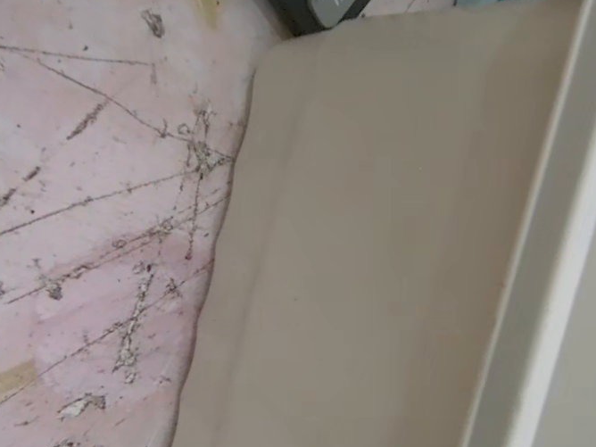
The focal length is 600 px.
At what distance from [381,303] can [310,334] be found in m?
0.030

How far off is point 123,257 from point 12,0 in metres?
0.084

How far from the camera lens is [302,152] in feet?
0.640

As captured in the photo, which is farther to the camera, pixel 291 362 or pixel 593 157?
pixel 291 362

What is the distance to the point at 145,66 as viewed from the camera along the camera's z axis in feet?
0.685

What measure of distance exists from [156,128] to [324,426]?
0.113 metres

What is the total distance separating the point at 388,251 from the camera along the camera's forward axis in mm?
159

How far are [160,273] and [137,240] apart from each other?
0.63 inches

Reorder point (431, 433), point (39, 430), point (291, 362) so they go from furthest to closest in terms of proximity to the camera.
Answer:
point (39, 430), point (291, 362), point (431, 433)

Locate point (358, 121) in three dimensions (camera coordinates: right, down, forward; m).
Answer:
(0.018, -0.027, 0.176)

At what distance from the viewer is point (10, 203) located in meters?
0.188

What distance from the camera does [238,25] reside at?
0.758 ft

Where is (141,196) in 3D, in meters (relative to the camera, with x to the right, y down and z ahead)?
(-0.056, -0.009, 0.217)

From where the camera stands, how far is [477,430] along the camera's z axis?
0.123 m

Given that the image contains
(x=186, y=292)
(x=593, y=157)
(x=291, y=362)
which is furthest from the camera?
(x=186, y=292)

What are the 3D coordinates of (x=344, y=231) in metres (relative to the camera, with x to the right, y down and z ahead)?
(0.014, 0.002, 0.174)

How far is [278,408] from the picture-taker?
0.612ft

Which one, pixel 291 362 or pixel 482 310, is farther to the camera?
pixel 291 362

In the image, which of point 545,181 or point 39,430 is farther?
point 39,430

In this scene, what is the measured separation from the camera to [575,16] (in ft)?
0.428

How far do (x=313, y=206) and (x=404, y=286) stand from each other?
44mm

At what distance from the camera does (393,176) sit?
0.162m
